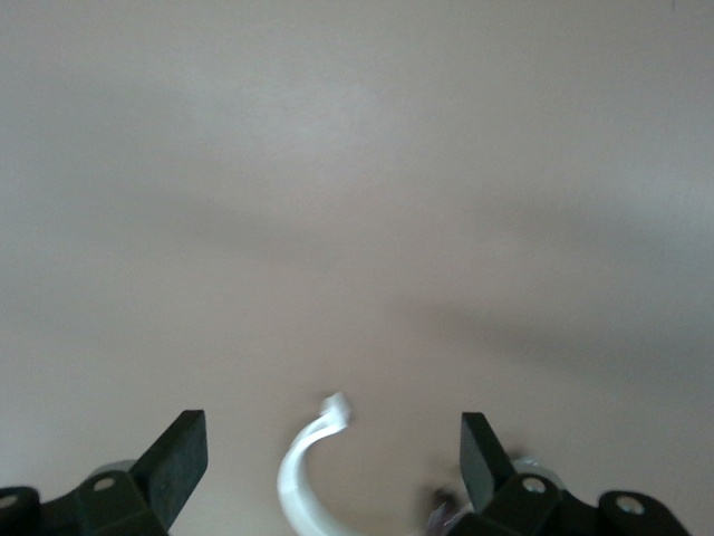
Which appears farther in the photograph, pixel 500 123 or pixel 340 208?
pixel 340 208

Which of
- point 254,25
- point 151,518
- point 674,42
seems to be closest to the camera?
point 151,518

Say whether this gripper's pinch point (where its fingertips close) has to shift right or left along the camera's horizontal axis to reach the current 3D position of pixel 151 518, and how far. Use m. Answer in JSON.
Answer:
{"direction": "left", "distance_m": 0.033}

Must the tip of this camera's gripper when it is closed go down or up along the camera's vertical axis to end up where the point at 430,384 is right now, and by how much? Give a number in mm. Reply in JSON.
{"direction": "down", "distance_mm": 40}

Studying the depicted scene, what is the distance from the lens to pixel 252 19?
1.149 feet

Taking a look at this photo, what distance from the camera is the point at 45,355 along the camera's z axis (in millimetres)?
481

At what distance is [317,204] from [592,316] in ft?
0.81

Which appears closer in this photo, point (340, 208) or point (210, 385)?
point (340, 208)

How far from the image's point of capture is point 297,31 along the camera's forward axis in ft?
1.14

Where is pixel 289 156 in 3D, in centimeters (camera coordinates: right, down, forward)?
(-6.1, -9.9, 37.1)

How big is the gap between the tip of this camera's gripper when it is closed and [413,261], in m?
0.23

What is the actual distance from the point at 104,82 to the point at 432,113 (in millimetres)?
298

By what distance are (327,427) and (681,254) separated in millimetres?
327

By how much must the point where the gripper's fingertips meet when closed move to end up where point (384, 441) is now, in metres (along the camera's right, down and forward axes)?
(0.033, 0.101, 0.253)

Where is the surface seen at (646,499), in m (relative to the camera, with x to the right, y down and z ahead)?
(0.066, 0.052, 0.098)

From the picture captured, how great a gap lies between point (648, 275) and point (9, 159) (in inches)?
23.43

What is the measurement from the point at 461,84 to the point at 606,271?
186 millimetres

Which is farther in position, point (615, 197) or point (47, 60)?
point (47, 60)

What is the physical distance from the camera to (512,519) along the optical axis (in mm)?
94

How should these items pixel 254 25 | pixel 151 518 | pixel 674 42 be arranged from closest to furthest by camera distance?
pixel 151 518 < pixel 674 42 < pixel 254 25

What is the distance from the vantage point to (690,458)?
361 mm

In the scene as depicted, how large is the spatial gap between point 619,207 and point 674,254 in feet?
0.18

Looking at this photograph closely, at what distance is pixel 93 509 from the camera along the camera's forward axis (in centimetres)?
9.8

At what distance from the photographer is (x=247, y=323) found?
41.8 cm

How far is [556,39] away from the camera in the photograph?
310 millimetres

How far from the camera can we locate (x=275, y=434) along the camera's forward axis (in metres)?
0.44

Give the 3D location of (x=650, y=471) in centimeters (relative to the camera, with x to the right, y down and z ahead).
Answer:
(25.1, 17.2, 37.0)
